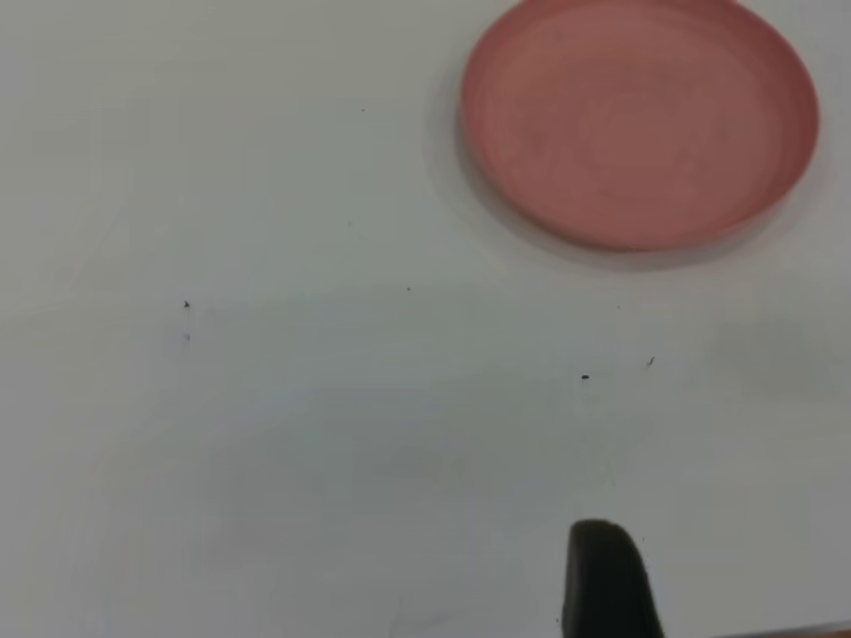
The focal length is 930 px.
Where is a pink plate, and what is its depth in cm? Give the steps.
Pixel: (637, 120)
Endpoints: (461, 126), (819, 126)
Size in the image = 819 − 461 = 358 px
Real size ≈ 19.7 cm
Distance = focal length × real size ÷ size in the image = 930 × 19.7 ÷ 358 = 51.2 cm
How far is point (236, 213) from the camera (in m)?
0.511
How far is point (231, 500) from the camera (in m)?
0.437
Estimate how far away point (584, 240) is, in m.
0.497
